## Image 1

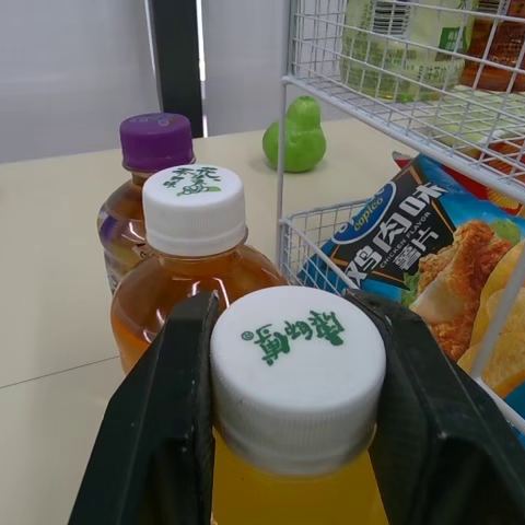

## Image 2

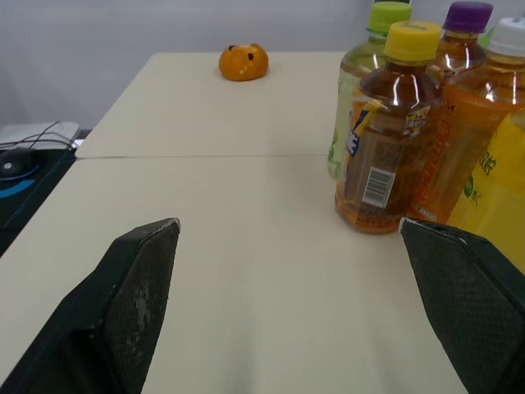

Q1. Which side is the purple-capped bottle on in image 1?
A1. left

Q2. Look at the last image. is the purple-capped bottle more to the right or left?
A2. right

